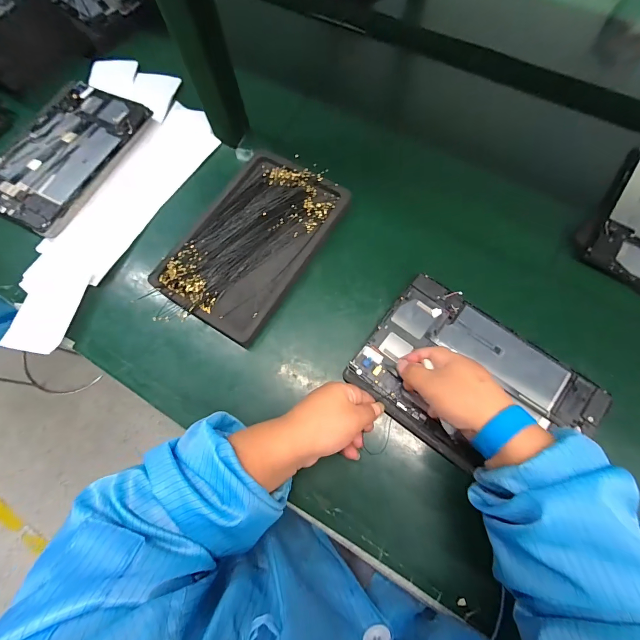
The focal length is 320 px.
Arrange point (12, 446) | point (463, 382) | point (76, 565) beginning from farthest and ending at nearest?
1. point (12, 446)
2. point (463, 382)
3. point (76, 565)

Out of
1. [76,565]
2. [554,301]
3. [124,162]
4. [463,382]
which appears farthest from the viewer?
[124,162]

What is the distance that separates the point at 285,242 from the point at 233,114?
195mm

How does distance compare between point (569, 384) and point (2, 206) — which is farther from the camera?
point (2, 206)

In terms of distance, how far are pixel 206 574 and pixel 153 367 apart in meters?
0.234

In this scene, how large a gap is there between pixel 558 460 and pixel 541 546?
57 millimetres

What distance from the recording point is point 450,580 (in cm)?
31.5

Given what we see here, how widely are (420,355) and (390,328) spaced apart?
0.054 meters

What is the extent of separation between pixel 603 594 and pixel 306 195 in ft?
1.505

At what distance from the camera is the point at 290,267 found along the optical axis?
0.414 m

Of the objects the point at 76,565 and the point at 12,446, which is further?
the point at 12,446

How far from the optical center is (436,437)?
0.339 m

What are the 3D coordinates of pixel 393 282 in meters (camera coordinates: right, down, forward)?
(0.095, -0.048, 0.419)

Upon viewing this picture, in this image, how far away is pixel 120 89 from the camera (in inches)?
20.66

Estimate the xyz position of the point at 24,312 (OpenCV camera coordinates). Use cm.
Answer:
(-37.4, -0.9, 40.9)

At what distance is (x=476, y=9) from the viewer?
0.739 m

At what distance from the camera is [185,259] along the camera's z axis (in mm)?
411

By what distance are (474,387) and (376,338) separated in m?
0.125

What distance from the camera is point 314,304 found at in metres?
0.409

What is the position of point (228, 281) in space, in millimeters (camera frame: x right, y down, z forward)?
(-115, -48, 408)

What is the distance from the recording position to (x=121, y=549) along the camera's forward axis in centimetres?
20.9

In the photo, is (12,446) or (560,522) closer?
(560,522)

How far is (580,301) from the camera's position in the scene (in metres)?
0.398
